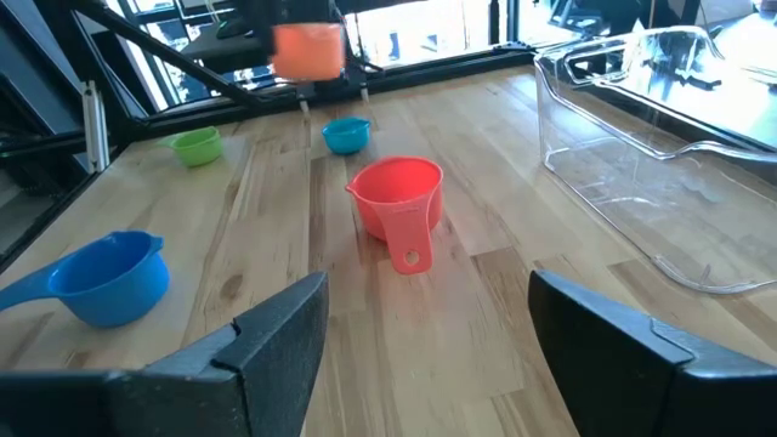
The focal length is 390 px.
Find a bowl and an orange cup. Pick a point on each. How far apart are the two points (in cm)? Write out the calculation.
Bowl: pixel (346, 132), depth ≈ 53.3 cm
Orange cup: pixel (308, 60), depth ≈ 39.9 cm
Offset across the image ≈ 5.0 cm
Depth offset = 53.3 - 39.9 = 13.4 cm
Straight-line distance = sqrt(offset across the image^2 + depth offset^2) = sqrt(5.0^2 + 13.4^2) = 14.3 cm
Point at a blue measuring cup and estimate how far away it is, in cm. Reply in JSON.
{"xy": [90, 271], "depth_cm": 32.3}
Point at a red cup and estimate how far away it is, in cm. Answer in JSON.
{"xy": [395, 189], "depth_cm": 37.7}
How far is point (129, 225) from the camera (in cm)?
44.3
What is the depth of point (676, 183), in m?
0.357
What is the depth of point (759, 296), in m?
0.248
